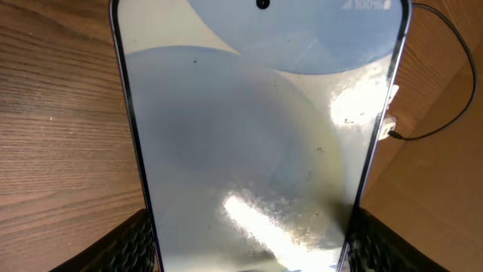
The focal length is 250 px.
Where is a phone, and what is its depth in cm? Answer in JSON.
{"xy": [257, 76], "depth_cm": 7.1}
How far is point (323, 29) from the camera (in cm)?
6.5
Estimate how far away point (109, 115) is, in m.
0.223
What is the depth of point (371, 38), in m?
0.066
